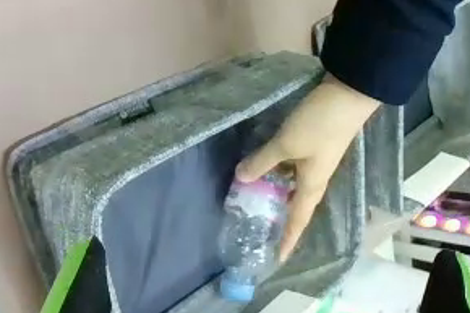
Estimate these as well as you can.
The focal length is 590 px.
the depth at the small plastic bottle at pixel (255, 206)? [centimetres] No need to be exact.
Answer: 51
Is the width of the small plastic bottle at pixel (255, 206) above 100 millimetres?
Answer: no
